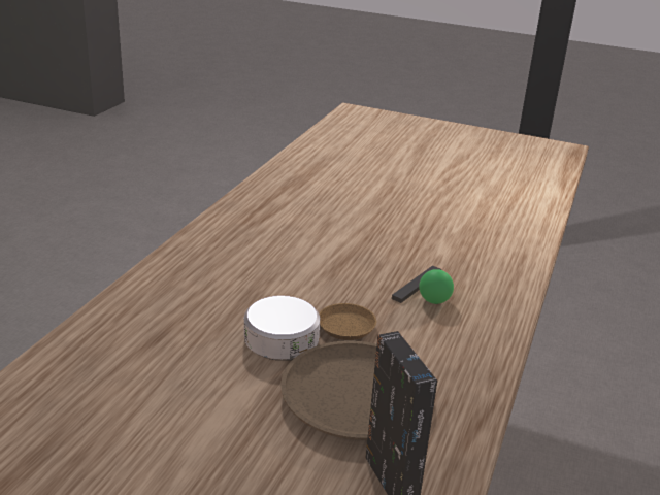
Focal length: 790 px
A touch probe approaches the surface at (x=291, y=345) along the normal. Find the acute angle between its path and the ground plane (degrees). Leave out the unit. 0
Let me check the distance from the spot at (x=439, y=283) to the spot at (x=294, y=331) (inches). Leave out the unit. 8.1
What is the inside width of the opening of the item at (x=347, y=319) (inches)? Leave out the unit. 2.6
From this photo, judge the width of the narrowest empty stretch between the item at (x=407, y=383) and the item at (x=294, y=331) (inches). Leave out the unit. 6.4
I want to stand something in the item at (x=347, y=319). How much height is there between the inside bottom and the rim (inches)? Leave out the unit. 0.3
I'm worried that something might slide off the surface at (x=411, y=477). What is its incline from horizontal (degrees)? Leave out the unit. 90
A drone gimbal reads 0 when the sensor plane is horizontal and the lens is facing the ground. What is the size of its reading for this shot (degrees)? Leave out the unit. 61
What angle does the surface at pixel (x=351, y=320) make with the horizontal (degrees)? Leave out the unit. 0
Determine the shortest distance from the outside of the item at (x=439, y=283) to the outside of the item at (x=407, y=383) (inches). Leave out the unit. 10.4
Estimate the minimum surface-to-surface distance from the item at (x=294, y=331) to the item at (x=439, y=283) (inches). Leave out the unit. 5.8
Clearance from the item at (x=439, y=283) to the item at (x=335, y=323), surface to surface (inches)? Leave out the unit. 2.9
